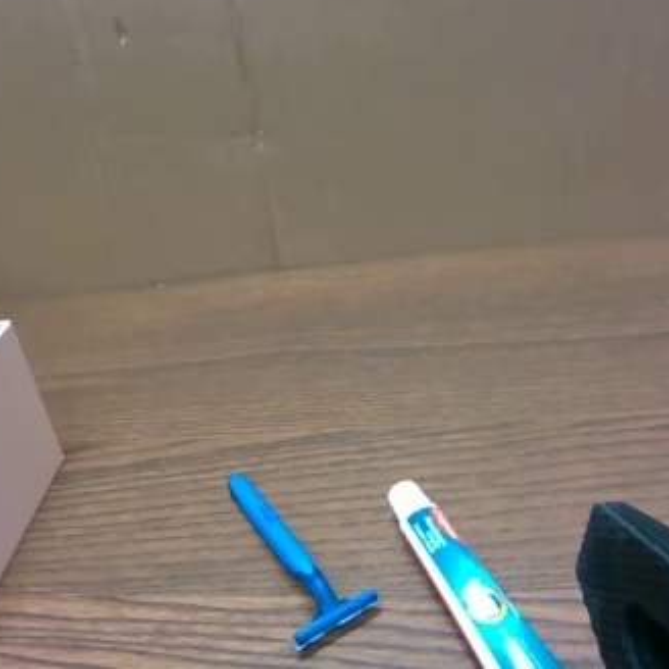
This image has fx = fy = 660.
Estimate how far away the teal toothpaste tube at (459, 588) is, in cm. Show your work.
Physical span ≈ 2.1 cm
Edge pixels: (444, 601), (484, 569)
Apparent span = √((484 - 444)² + (601 - 569)²) = 51 px
Distance = focal length · physical span / apparent span = 660 · 2.1 / 51 = 27.2 cm
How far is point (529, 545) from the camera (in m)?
0.308
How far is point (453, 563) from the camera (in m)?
0.280
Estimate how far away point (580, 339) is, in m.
0.450
